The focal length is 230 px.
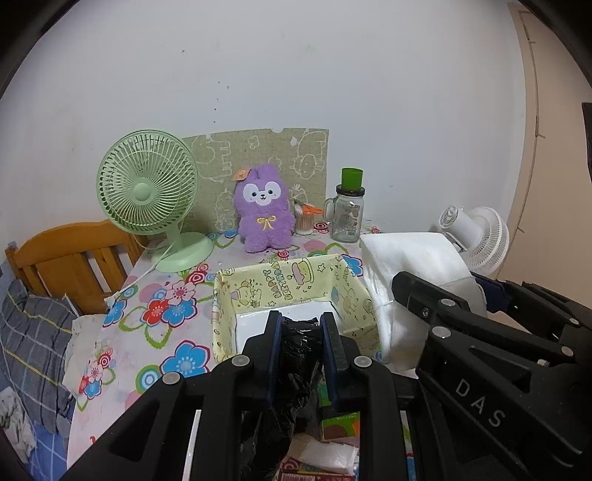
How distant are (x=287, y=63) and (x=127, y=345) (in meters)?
0.718

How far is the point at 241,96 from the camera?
45.5 cm

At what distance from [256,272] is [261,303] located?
0.059 m

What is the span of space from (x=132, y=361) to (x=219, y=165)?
502 mm

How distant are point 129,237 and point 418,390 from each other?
28.57 inches

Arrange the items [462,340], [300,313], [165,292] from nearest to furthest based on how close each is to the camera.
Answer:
[462,340] < [300,313] < [165,292]

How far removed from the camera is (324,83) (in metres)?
0.471

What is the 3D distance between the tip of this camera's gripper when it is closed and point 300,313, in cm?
23.6

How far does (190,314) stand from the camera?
1.226 feet

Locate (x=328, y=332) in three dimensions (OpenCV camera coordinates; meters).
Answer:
(0.014, 0.034, 0.100)

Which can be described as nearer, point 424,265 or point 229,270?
point 424,265

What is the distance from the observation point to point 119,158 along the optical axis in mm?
284

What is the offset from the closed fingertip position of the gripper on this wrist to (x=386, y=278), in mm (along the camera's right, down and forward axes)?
(54, -22, 2)

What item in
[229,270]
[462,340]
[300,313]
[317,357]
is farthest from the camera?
[300,313]

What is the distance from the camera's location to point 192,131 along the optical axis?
0.477 metres

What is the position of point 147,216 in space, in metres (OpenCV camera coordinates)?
(-0.290, -0.081, 0.360)

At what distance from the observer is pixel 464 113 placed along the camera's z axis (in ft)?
1.805

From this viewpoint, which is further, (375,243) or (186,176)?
(186,176)

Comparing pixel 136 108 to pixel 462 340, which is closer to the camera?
pixel 462 340

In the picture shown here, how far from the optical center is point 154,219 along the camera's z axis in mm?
372

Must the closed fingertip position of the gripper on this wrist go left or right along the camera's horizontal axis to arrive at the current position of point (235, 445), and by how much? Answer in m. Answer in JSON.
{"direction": "left", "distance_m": 0.016}

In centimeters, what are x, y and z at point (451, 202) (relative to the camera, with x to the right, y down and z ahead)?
(62.1, -22.8, 75.2)

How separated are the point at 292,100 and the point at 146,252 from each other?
1.882 feet

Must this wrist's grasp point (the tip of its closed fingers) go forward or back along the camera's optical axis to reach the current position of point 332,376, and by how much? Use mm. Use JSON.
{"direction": "back", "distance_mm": 57}

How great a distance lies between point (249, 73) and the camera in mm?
423

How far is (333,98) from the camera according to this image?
499 mm

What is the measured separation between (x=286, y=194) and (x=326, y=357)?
0.506 metres
